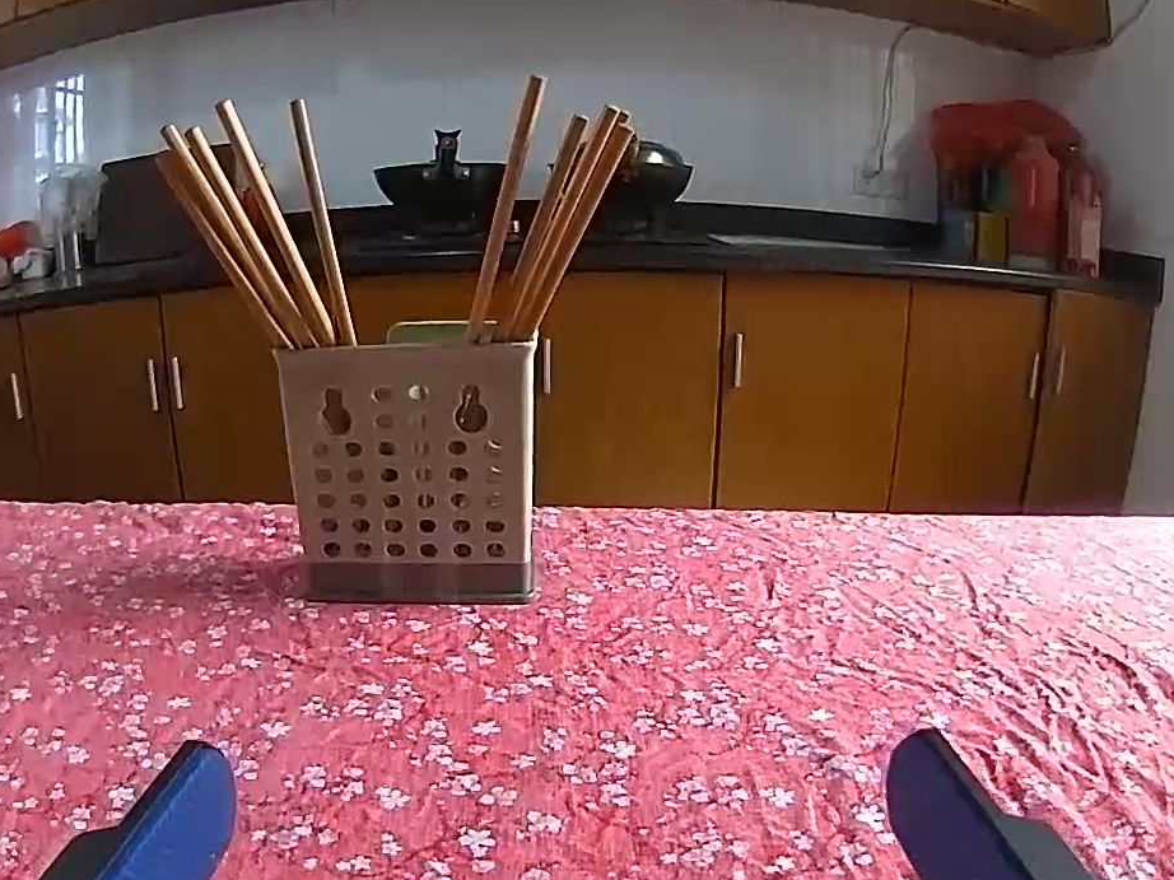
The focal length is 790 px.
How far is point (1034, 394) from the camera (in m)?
1.600
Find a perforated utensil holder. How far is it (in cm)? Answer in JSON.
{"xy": [411, 446], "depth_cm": 39.6}
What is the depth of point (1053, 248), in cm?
164.4
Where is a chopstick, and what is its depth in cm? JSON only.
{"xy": [489, 268], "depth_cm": 34.9}
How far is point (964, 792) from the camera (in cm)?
8.7
